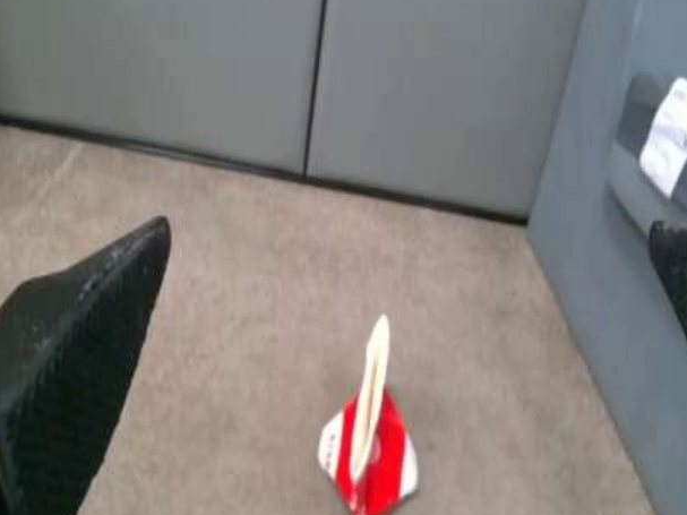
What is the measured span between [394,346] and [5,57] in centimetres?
71.9

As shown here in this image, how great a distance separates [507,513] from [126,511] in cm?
34.2

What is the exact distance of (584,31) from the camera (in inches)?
30.96

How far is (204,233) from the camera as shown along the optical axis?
0.790m

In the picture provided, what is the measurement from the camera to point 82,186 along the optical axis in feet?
2.705

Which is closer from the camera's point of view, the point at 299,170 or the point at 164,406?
the point at 164,406

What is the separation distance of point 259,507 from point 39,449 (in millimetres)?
437

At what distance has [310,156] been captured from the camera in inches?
37.62

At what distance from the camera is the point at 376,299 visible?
0.751m

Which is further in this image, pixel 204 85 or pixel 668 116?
pixel 204 85

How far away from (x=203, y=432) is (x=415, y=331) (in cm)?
29.2

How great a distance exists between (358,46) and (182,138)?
0.323 m

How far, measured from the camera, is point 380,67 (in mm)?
882

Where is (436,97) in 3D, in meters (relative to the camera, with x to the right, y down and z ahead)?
(0.154, -0.199, 0.903)

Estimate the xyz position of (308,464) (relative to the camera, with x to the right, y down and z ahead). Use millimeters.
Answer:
(-33, 146, 536)

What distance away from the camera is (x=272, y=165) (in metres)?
0.966

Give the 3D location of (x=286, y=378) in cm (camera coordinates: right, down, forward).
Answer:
(-6.1, 9.8, 61.4)

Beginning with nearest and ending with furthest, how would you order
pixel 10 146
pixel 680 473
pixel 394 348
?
pixel 680 473 < pixel 394 348 < pixel 10 146

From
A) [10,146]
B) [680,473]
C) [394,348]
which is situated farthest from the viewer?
[10,146]

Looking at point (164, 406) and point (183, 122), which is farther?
point (183, 122)

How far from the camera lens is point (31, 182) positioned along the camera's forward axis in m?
0.806

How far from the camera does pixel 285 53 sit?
2.879 ft

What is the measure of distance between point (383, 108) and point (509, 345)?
365 millimetres
